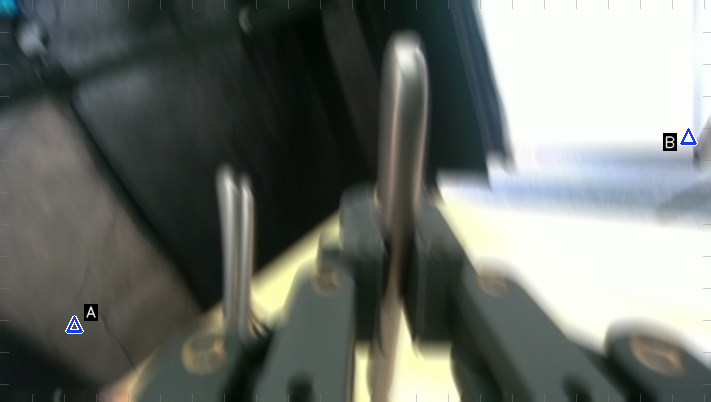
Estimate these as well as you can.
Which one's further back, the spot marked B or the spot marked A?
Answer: Of the spot marked B and the spot marked A, the one farther from the camera is the spot marked B.
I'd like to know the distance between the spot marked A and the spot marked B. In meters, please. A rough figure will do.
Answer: The straight-line distance between the spot marked A and the spot marked B is 2.1 m.
